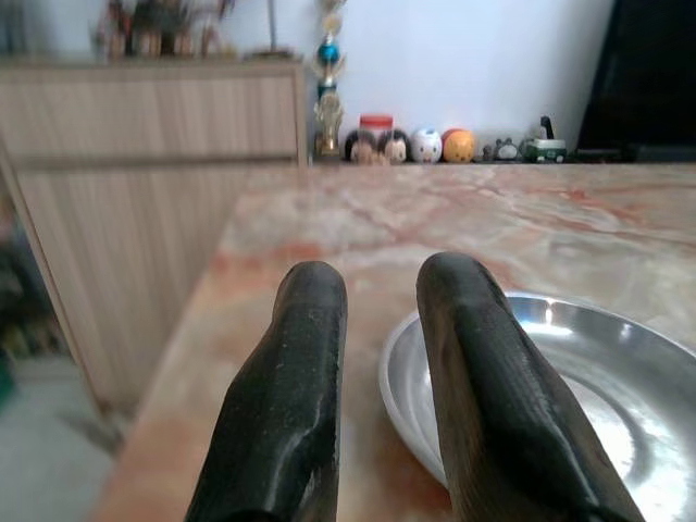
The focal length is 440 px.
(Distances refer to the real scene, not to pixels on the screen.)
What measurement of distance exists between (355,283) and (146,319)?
32.25 inches

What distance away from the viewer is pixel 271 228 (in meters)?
0.524

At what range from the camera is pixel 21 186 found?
87.6 centimetres

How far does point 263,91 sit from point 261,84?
1.4cm

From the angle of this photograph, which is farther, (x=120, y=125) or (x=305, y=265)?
(x=120, y=125)

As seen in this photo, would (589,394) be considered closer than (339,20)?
Yes

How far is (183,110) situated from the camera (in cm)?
83.2

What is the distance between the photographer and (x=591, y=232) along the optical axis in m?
0.519

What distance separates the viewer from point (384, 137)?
1.283 m

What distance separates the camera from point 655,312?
0.359 m

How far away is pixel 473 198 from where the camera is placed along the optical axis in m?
0.626

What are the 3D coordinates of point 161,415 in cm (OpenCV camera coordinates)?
(-11.3, 9.4, 26.1)

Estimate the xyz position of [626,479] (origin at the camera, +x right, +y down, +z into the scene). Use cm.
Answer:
(13.8, 11.1, 22.0)

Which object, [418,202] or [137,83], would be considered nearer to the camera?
[418,202]

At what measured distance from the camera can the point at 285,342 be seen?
70mm

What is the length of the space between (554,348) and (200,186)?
2.541ft

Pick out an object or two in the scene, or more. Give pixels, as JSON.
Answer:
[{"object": "plate", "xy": [566, 370]}]

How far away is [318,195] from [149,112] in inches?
16.74
